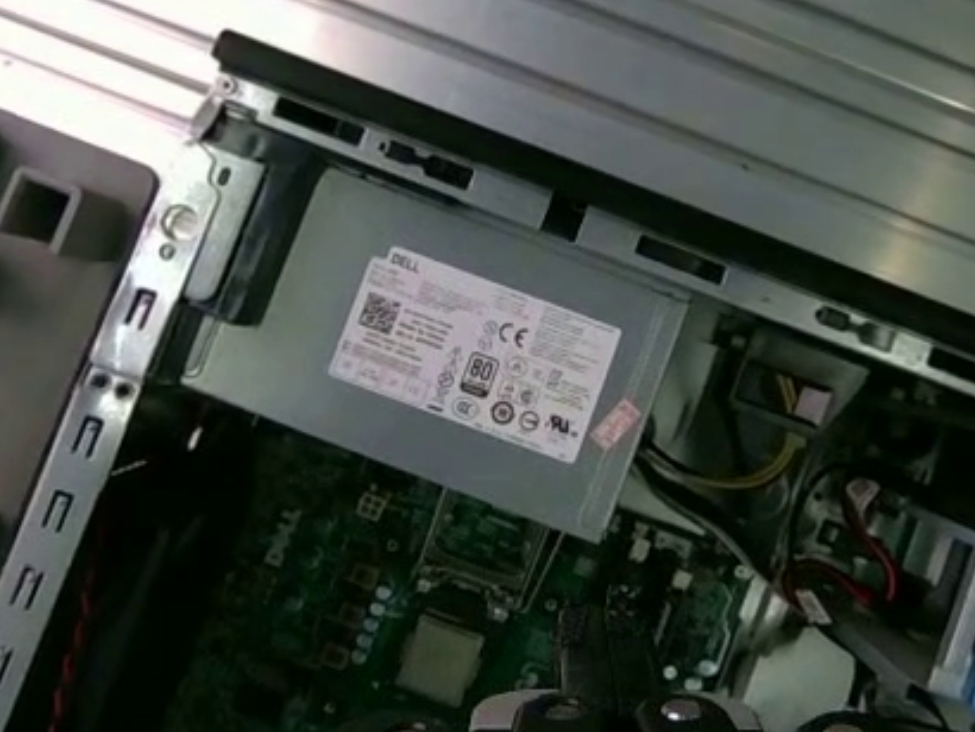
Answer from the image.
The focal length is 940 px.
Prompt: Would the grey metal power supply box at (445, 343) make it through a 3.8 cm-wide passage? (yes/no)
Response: No.

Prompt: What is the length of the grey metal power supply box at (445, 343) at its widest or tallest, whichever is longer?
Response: 11.6 cm.

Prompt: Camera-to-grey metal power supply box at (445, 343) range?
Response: 28.1 cm.

